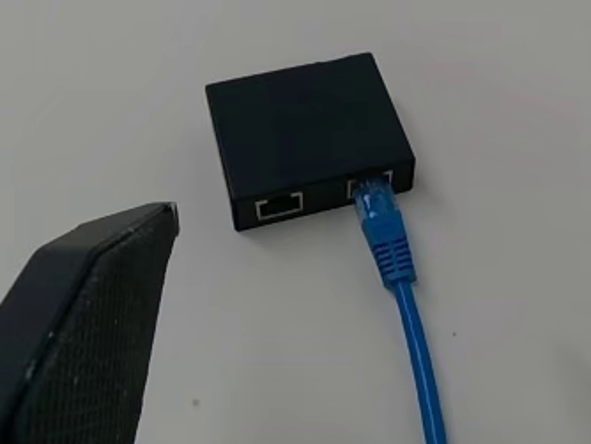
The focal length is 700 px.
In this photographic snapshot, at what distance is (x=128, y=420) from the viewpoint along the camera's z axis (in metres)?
0.084

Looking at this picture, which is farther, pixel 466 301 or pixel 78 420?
pixel 466 301

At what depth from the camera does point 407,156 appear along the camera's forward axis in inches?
7.76

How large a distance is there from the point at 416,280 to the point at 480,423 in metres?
0.043

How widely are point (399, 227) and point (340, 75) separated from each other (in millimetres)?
53

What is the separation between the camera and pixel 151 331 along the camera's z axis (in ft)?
0.308

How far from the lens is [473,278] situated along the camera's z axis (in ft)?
0.638

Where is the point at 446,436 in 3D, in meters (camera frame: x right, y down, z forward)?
(0.036, 0.050, 0.167)

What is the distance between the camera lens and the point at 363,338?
0.611ft

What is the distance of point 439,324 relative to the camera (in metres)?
0.187

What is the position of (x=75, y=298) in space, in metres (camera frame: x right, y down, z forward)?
(-0.022, 0.007, 0.072)

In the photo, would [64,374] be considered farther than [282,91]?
No

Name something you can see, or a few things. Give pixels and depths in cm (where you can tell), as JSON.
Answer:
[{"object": "blue Ethernet cable", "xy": [422, 397]}, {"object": "seemingly still-plugged small black box", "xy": [312, 137], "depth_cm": 20.2}]

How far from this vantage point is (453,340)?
184mm

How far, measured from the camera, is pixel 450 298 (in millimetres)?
191

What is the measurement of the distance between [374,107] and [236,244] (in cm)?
5.8

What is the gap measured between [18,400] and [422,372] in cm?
12.5
